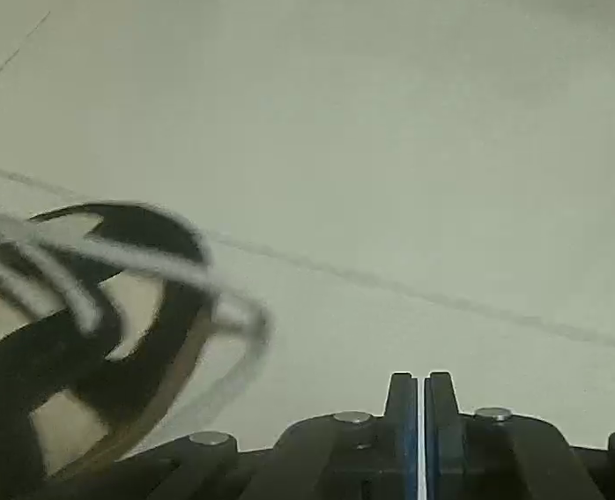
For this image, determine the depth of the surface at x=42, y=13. Approximately 40.9 cm.
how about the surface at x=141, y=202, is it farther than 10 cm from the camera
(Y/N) Y.
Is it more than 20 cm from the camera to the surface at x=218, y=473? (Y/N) N.
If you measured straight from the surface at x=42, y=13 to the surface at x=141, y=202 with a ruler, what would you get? Approximately 19.0 cm.
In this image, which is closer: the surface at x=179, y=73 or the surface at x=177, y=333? The surface at x=177, y=333.
